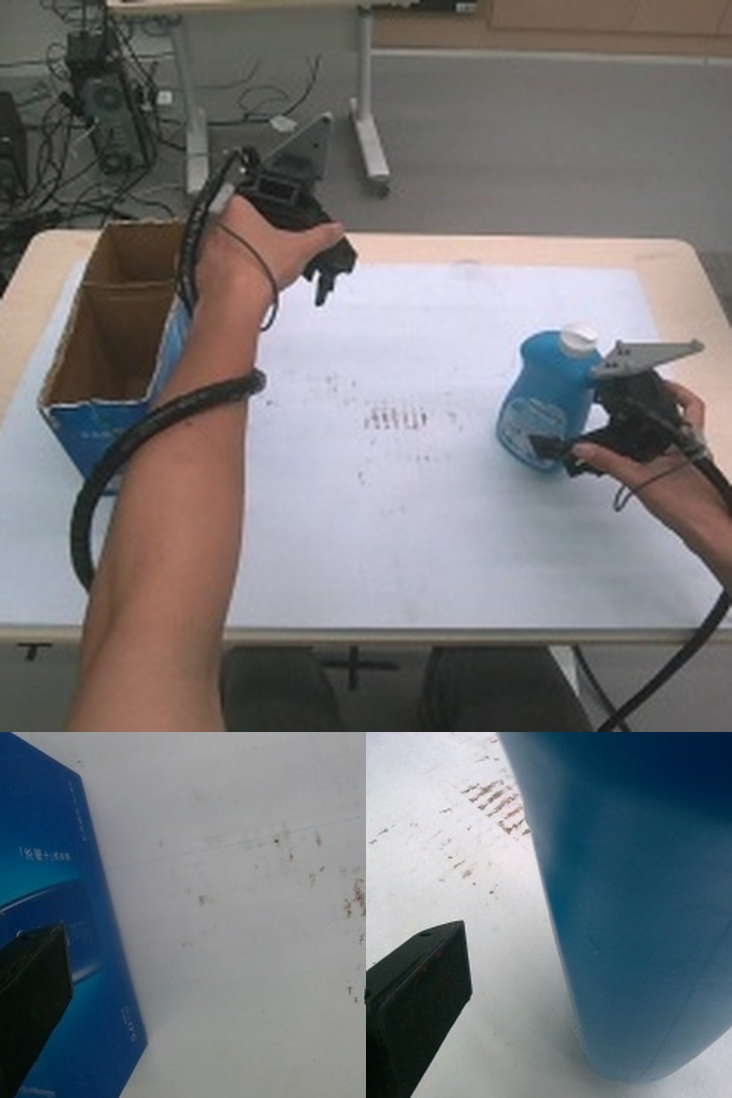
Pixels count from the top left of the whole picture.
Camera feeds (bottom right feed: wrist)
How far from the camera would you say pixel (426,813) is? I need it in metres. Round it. 0.25 m
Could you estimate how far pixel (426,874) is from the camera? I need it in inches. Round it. 9 in
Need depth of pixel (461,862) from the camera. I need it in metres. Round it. 0.22 m
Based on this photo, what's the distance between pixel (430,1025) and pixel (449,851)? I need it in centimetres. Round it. 17 cm
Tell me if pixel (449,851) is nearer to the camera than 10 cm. no
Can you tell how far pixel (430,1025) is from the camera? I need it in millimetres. 77 mm
